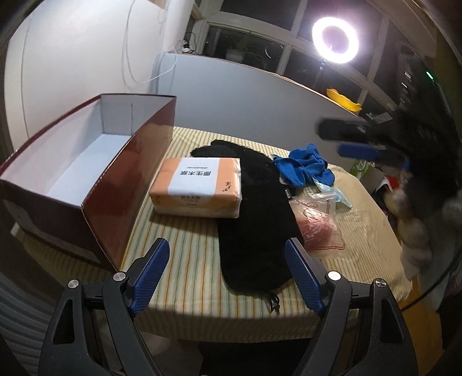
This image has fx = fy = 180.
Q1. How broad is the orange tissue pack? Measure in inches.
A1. 4.1 inches

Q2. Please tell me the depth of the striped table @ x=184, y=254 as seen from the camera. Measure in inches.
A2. 7.2 inches

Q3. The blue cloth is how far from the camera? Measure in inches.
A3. 12.6 inches

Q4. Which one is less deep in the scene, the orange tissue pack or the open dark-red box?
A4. the orange tissue pack

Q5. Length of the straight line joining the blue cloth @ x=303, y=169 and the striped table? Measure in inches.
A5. 10.3 inches

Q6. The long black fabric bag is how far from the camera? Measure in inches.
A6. 8.6 inches

